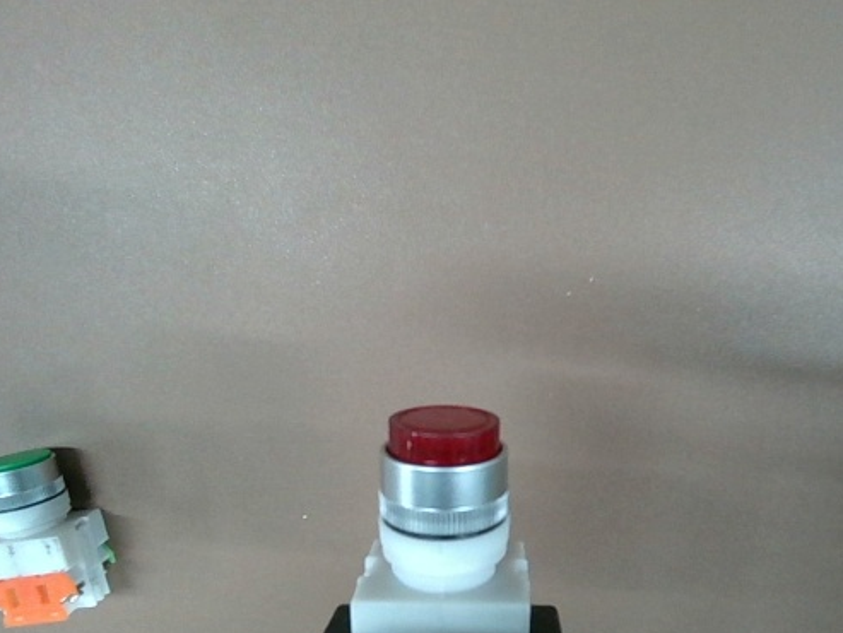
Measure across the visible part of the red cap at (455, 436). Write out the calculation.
True span ≈ 2.3 cm
Edges: (389, 436), (498, 436)
Span in pixels = 498 - 389 = 109 px
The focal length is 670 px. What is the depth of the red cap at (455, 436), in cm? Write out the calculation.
Depth = focal length × true span / span in pixels = 670 × 2.3 / 109 = 14.1 cm
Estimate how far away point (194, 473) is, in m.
0.265
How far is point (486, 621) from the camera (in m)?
0.136
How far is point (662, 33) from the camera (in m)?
0.229
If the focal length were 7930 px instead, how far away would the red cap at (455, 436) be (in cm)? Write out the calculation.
Depth = focal length × true span / span in pixels = 7930 × 2.3 / 109 = 167.3 cm
